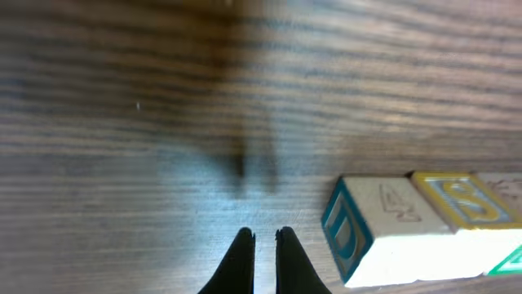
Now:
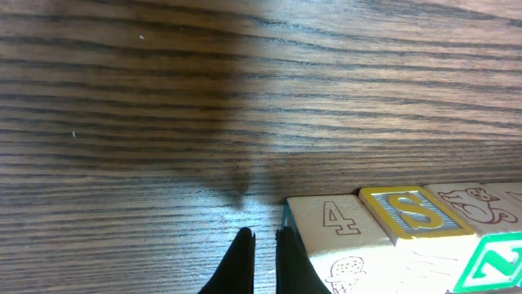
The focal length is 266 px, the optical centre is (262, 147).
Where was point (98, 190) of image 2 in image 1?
[157, 164]
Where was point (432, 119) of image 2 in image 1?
[505, 110]
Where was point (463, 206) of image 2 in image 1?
[514, 198]
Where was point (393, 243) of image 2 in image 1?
[453, 232]
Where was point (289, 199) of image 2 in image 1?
[345, 179]
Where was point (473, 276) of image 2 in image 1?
[512, 261]
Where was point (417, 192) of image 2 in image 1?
[467, 180]
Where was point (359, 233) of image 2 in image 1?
[419, 220]
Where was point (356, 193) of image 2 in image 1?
[408, 177]
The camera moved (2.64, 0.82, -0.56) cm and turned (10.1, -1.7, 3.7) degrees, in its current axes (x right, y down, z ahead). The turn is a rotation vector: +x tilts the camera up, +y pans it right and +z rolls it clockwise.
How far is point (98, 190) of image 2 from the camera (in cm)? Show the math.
Match in image 1: (157, 164)
Lens distortion: small
Without the rotation = (157, 164) rotated by (-10.1, 1.7, -3.7) degrees = (166, 218)
Parallax in x = 166 − 98 = 68 px
Pixels from centre = 166 − 262 = -96 px
Depth = (focal length × move right − pixels from centre × move ahead) / parallax = (266 × 2.64 − (-96) × (-0.56)) / 68 = (702.24 − 53.76) / 68 = 648.48 / 68 = 9.5 cm
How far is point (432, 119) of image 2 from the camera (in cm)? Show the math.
Match in image 1: (505, 110)
Lens distortion: small
Without the rotation = (505, 110) rotated by (-10.1, 1.7, -3.7) degrees = (515, 141)
Parallax in x = 515 − 432 = 83 px
Pixels from centre = 515 − 262 = 253 px
Depth = (focal length × move right − pixels from centre × move ahead) / parallax = (266 × 2.64 − 253 × (-0.56)) / 83 = (702.24 − (-141.68)) / 83 = 843.92 / 83 = 10.2 cm
